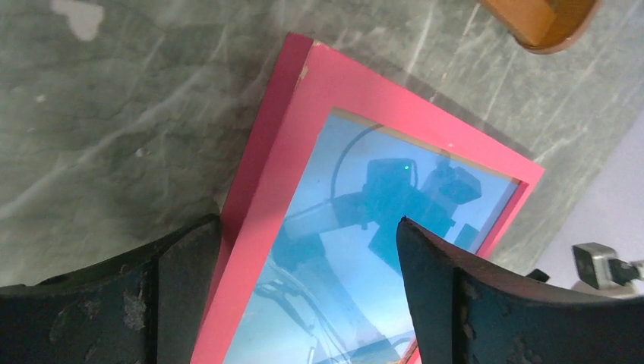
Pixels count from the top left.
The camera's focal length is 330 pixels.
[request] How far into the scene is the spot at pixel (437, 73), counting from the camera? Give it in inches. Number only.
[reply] 7.8
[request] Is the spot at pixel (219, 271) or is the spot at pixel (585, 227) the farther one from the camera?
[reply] spot at pixel (585, 227)
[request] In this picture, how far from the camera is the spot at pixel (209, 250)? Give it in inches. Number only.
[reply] 5.3
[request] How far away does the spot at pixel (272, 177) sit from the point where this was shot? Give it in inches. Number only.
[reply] 5.4
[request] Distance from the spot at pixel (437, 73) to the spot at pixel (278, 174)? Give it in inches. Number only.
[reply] 4.9
